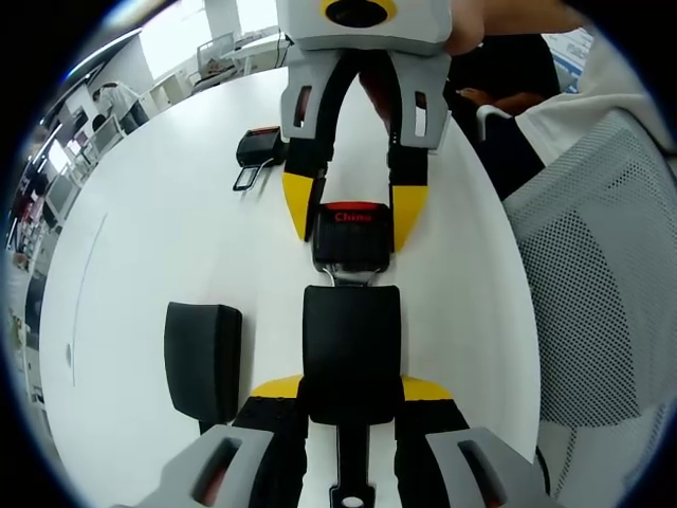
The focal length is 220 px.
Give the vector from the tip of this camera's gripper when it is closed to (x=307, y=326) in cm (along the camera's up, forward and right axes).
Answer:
(3.1, -1.1, -2.3)

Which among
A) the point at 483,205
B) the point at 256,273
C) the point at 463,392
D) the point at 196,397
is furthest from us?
the point at 483,205

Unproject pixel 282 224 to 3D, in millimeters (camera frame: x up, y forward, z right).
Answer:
(35, 169, -51)

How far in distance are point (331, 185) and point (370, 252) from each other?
0.268ft

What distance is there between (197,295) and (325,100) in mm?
164

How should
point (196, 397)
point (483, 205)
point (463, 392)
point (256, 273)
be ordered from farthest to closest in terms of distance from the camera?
point (483, 205), point (256, 273), point (463, 392), point (196, 397)

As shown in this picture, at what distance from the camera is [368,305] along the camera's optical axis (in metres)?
0.107

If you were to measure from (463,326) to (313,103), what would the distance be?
0.172 m

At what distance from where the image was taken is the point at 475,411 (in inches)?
4.48

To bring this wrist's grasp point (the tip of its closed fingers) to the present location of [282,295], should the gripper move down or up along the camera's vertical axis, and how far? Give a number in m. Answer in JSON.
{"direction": "up", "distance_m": 0.041}

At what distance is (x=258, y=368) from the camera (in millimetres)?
127

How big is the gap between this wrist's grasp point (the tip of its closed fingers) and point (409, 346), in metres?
0.041

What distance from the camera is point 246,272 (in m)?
0.154

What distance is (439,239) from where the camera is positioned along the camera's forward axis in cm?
16.4

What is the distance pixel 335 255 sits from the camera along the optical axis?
0.138 m

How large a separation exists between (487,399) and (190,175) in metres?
0.360

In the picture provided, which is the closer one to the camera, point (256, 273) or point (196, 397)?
point (196, 397)

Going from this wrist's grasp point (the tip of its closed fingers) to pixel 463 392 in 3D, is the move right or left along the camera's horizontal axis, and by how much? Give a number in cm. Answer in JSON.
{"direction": "right", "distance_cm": 7.4}

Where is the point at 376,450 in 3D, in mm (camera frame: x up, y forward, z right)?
(-114, 107, 17)

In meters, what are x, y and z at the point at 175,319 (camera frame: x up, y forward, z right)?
(-0.033, 0.114, -0.115)

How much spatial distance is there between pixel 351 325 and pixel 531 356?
6.02 inches

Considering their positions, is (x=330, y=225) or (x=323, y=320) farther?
(x=330, y=225)

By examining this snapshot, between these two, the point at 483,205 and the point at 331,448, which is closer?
the point at 331,448

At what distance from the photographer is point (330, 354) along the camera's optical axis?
0.099 m

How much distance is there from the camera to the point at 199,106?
298 millimetres

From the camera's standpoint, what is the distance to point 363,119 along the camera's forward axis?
230 millimetres

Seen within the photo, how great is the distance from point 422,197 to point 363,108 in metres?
0.209
